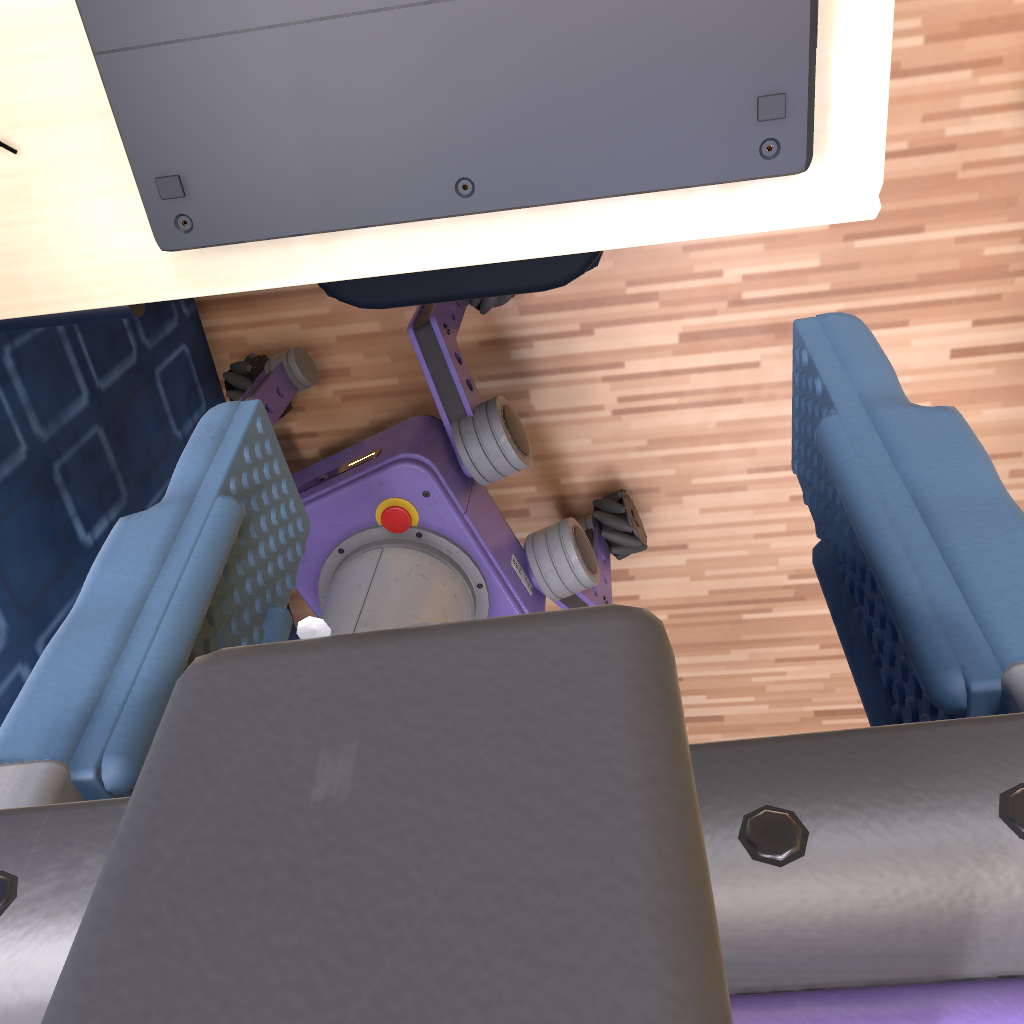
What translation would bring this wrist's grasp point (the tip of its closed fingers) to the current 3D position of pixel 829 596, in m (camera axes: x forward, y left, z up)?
(-0.028, -0.041, -0.026)

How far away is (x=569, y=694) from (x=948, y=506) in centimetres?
7.0

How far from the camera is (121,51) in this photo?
439 mm

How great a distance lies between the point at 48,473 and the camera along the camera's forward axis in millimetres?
958

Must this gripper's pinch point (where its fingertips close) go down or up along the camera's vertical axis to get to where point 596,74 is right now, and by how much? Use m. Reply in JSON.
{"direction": "up", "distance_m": 0.189}

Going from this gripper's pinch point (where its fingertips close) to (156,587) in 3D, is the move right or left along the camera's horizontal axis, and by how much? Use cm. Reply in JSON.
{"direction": "left", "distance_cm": 4.9}

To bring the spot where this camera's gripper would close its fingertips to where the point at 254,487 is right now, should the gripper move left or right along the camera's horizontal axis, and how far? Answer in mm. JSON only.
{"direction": "left", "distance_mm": 44}

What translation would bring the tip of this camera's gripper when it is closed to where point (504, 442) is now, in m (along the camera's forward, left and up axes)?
(0.865, 0.012, 0.063)

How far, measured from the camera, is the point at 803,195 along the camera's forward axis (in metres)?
0.484

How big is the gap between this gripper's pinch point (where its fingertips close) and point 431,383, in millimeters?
914

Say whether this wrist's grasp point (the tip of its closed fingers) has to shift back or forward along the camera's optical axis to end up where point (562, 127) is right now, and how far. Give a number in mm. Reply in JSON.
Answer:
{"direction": "forward", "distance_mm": 286}

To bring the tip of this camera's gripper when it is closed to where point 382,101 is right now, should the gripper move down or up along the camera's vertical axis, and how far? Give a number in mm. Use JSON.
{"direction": "up", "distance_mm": 182}

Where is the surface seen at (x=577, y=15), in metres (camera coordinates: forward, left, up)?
(0.419, -0.030, 0.224)

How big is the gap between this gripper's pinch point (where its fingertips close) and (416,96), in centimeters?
34.1

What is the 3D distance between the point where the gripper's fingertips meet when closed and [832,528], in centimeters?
5.2

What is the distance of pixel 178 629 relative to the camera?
0.113 m

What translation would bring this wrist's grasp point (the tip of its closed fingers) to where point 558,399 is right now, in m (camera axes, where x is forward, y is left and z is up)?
(1.205, -0.065, 0.151)

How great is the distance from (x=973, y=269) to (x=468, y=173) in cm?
100.7

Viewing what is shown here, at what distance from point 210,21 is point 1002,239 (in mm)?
1105

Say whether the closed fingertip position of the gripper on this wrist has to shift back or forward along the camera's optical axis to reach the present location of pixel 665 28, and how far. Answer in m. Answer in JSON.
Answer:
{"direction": "forward", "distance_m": 0.261}
